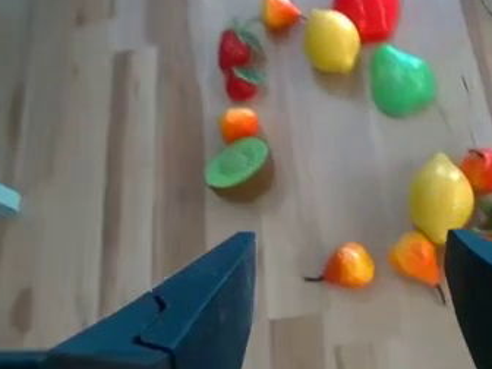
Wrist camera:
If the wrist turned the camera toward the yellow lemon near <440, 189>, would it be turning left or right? right
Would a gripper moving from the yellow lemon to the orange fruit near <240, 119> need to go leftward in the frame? yes
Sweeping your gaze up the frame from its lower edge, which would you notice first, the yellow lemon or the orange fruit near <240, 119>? the yellow lemon
